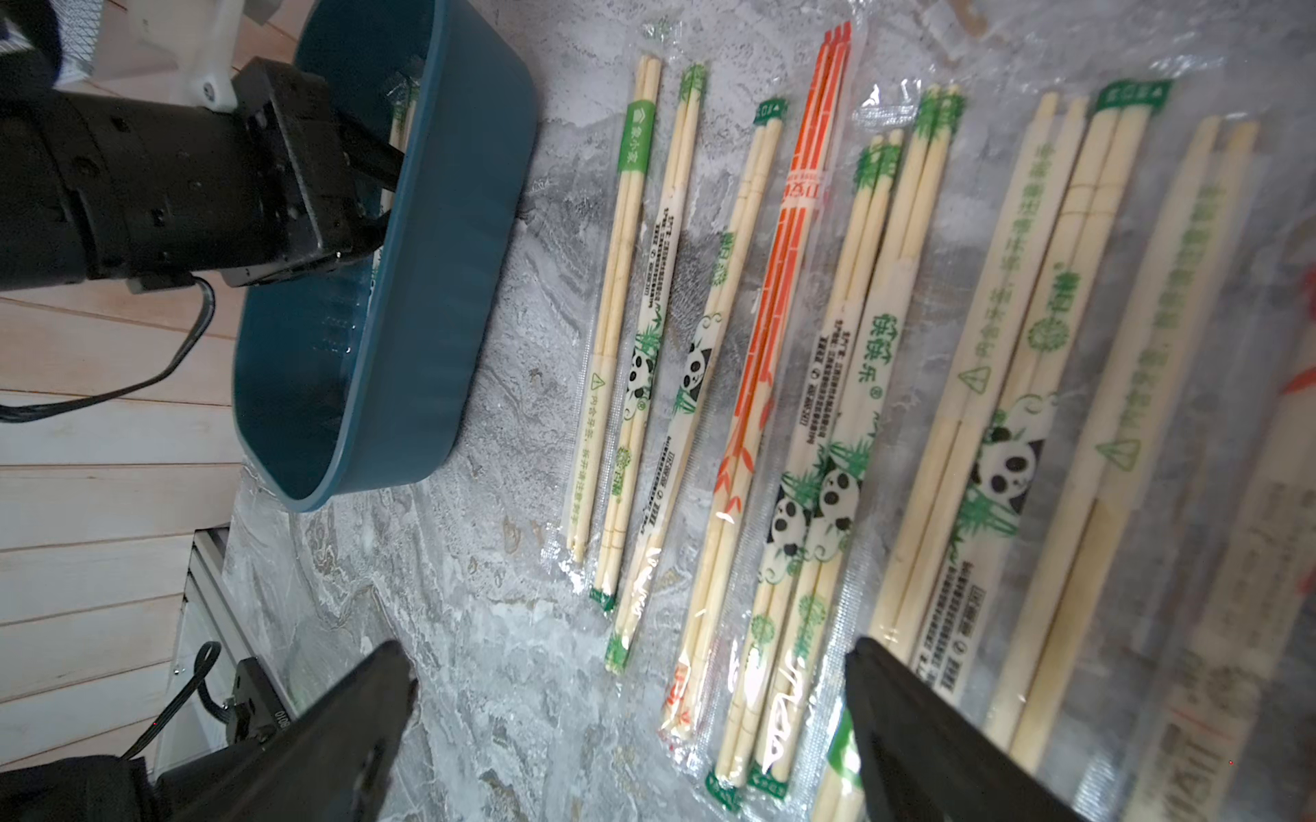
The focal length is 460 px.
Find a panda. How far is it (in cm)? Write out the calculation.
Location: (788, 529)
Endpoints: (779, 581), (793, 499)
Apparent size = √((793 - 779)² + (581 - 499)²) = 83 px
Real size ≈ 2.5 cm
Distance from the camera = focal length × real size / apparent size = 460 × 2.5 / 83 = 13.9 cm
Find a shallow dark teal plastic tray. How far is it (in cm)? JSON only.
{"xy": [340, 338], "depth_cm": 31.6}
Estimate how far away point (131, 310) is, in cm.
43.6
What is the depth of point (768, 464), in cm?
15.7
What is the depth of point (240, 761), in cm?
30.5
